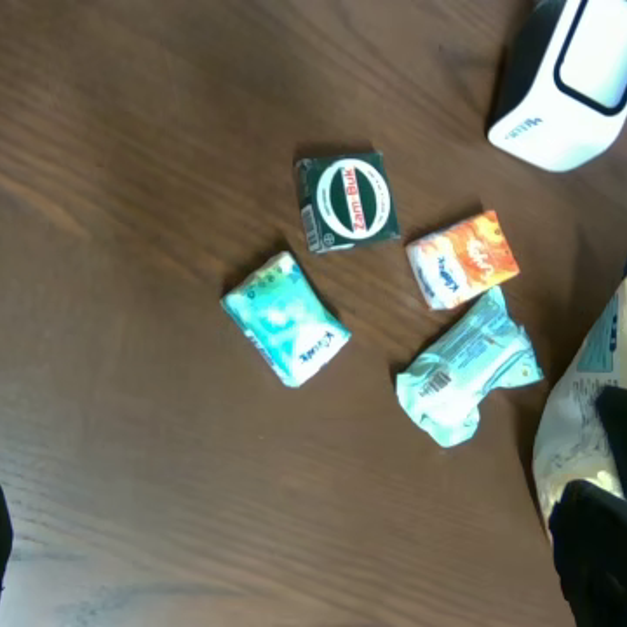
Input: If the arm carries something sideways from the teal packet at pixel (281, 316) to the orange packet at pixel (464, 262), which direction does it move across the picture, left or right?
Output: right
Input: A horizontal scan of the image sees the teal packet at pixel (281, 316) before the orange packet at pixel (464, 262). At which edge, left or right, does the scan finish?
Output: right
